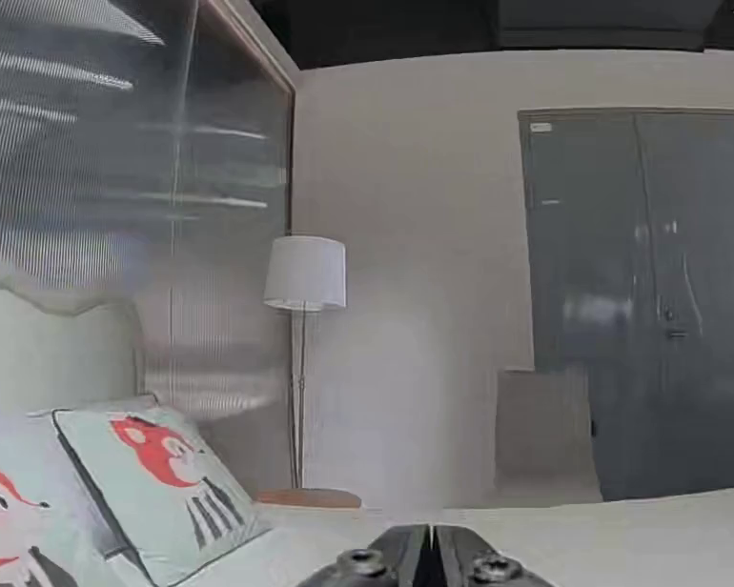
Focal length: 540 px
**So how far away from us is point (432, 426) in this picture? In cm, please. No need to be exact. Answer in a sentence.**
From where the picture was taken, point (432, 426) is about 292 centimeters away.

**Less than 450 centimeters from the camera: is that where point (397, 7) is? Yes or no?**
yes

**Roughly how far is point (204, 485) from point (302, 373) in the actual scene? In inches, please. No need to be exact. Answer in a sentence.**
Point (204, 485) and point (302, 373) sit about 79 inches from each other.

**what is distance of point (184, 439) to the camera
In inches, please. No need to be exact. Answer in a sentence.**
The camera sees point (184, 439) at a depth of 47 inches.

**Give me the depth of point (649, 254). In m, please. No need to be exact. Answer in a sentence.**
Point (649, 254) appears at a camera distance of 2.77 meters.

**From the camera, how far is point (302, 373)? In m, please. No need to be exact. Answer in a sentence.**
Relative to the camera, point (302, 373) sits at a depth of 3.13 meters.

